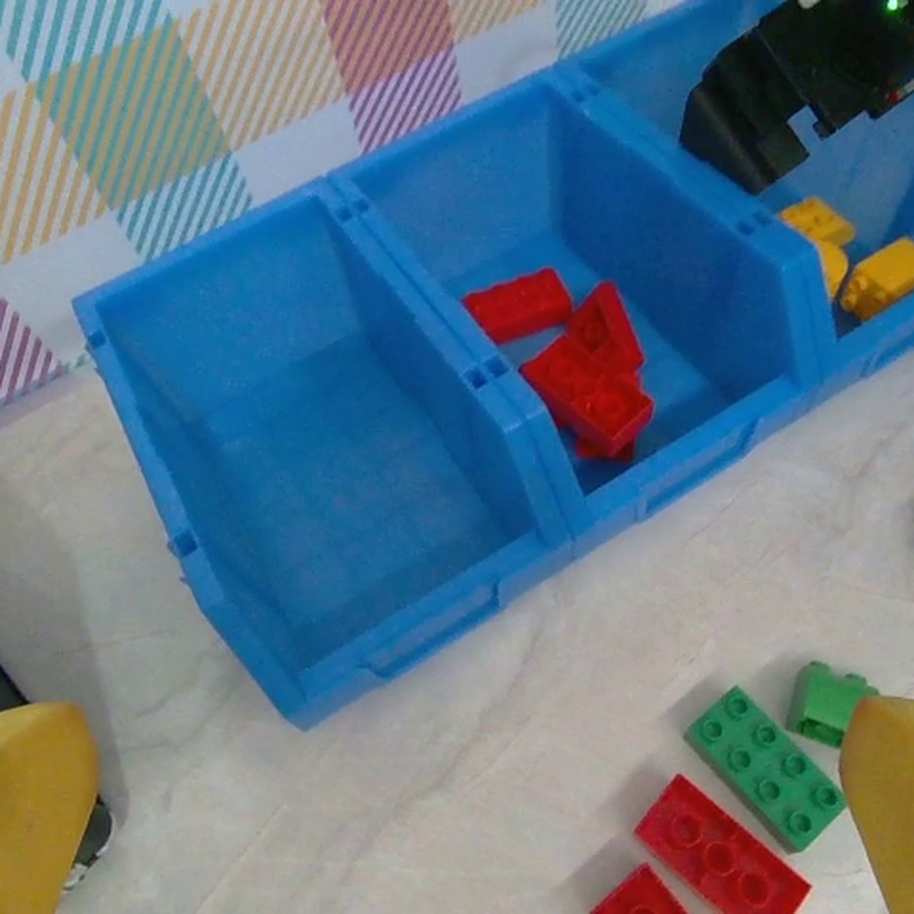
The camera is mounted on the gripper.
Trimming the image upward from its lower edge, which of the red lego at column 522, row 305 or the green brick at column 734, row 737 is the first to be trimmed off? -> the green brick
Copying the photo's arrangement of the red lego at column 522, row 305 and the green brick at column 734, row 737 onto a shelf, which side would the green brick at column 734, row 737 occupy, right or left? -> right
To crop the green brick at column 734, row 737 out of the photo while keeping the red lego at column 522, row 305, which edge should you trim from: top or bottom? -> bottom
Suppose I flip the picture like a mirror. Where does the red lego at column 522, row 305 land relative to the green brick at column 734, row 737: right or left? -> right
